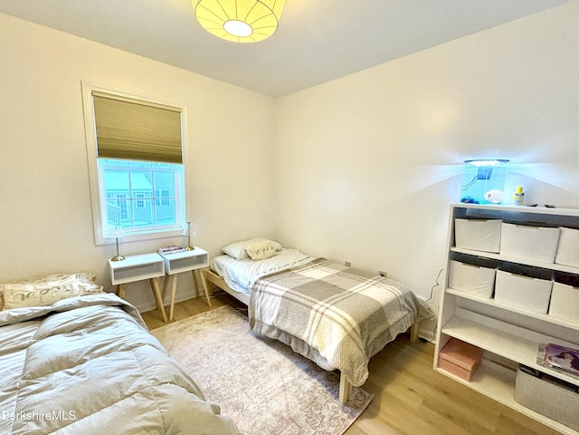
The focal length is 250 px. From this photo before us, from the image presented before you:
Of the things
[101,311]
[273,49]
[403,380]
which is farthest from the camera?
[273,49]

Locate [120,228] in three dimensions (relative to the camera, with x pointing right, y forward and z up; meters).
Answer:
(-1.66, 2.50, -0.11)

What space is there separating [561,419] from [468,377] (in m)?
0.46

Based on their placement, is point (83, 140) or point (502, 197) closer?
point (502, 197)

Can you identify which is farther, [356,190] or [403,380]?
[356,190]

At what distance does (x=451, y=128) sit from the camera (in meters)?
2.13

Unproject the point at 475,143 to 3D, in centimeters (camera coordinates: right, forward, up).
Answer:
(148, 202, 59)

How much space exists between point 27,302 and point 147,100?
1.98 m

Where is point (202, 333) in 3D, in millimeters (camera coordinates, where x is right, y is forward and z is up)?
(-818, 2383, -1090)

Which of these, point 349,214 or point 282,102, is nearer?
point 349,214

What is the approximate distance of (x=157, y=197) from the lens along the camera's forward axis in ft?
9.24

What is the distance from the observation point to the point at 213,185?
3.13m

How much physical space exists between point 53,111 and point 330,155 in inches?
103

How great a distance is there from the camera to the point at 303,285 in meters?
2.22

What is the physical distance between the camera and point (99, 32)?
81.7 inches

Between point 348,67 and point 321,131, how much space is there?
28.9 inches

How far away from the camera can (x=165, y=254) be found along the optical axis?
8.64 feet

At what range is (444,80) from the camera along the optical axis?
2.12 meters

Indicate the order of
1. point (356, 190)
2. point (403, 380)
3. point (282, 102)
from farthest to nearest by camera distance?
point (282, 102)
point (356, 190)
point (403, 380)

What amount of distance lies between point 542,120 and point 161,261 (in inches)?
130

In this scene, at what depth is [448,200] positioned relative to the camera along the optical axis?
2.17 metres

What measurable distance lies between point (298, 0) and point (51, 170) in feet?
7.77

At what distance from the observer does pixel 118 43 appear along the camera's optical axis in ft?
7.34
